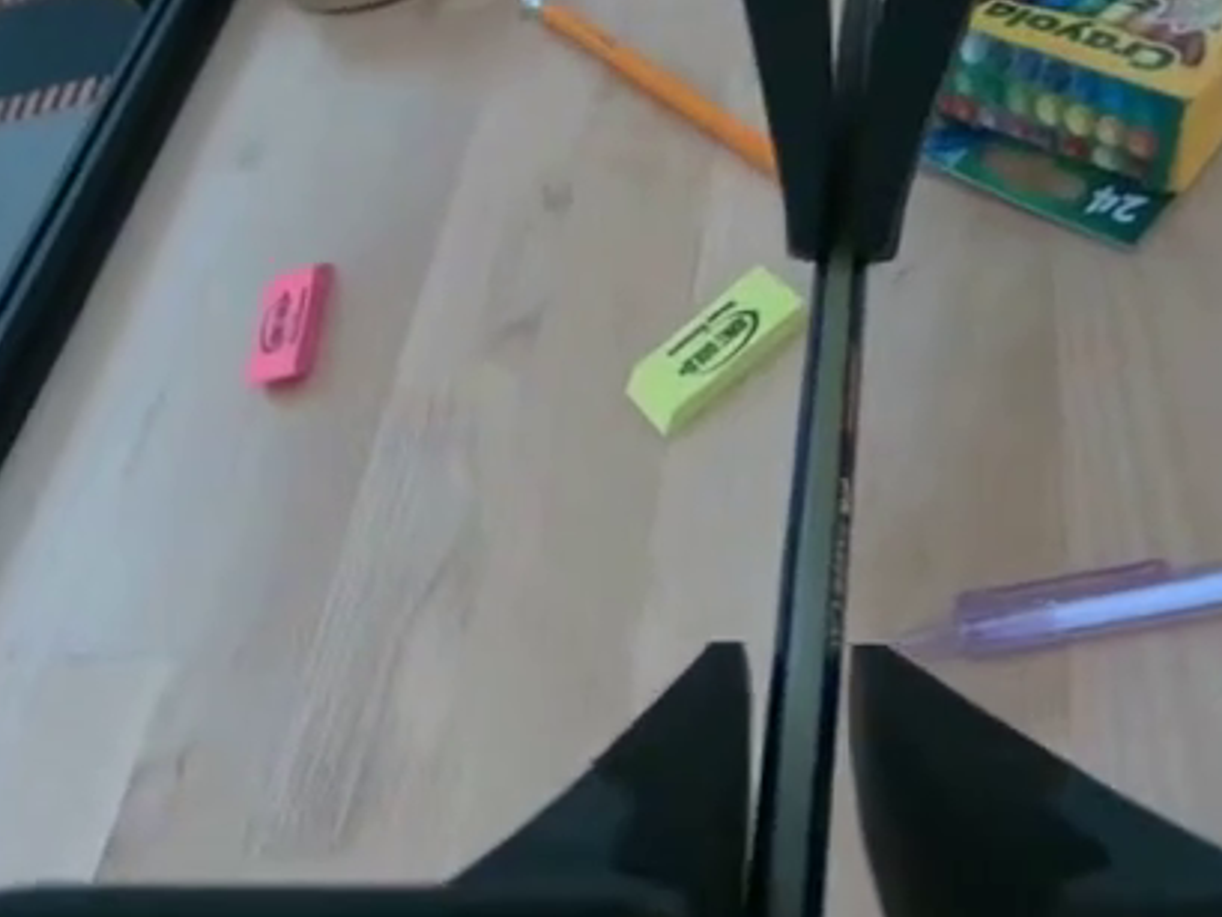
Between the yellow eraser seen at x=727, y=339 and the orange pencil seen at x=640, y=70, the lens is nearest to the yellow eraser.
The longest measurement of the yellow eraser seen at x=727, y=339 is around 4.8 centimeters.
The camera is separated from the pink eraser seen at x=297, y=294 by 31.5 centimeters.
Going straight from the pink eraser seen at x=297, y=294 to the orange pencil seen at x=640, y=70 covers 13.3 centimeters.
